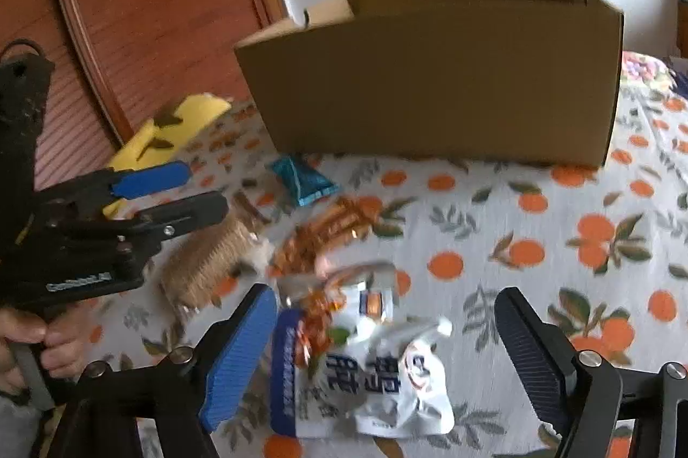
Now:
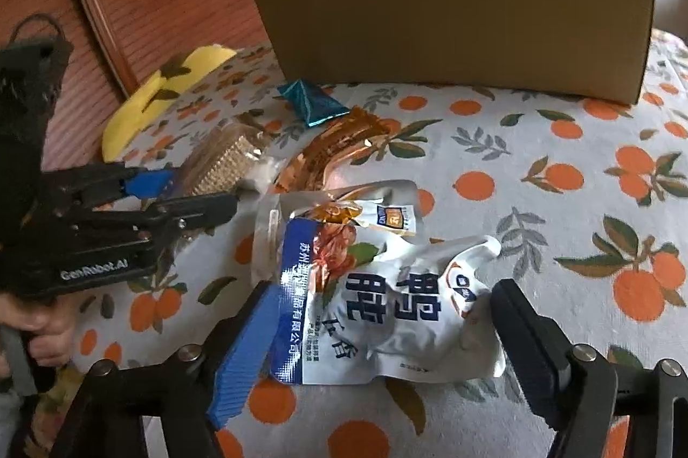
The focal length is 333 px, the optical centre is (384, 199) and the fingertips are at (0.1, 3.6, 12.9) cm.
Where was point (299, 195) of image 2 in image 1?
[293, 278]
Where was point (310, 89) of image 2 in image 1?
[299, 167]
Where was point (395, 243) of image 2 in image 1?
[364, 325]
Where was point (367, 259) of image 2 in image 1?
[342, 340]
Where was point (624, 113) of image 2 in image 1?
[591, 178]
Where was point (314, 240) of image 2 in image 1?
[298, 324]
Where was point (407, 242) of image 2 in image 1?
[376, 324]
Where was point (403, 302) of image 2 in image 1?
[371, 380]
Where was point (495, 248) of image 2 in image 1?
[447, 330]
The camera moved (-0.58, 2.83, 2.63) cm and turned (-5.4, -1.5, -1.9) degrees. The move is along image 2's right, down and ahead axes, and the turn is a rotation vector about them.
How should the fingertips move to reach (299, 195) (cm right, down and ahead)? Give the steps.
Same point in image 1: (293, 278)
Lens distortion: too large to triangulate
Depth ≈ 16.1 cm
Right of the camera = (x − centre x) × depth / focal length = (299 − 384) × 16.1 / 333 = -4.1 cm
Down from the camera = (y − centre y) × depth / focal length = (195 − 199) × 16.1 / 333 = -0.2 cm
Offset = (right, down, depth) − fingertips = (-4.1, -0.2, 16.1) − (0.1, 3.6, 12.9) = (-4.2, -3.8, 3.2) cm
Between the fingers? no
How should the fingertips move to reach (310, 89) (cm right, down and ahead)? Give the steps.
Same point in image 1: (299, 167)
Lens distortion: too large to triangulate
Depth ≈ 23.3 cm
Right of the camera ≈ -5.5 cm
Down from the camera ≈ -8.2 cm
Offset = (right, down, depth) − fingertips = (-5.5, -8.2, 23.3) − (0.1, 3.6, 12.9) = (-5.6, -11.8, 10.4) cm
Between the fingers? no
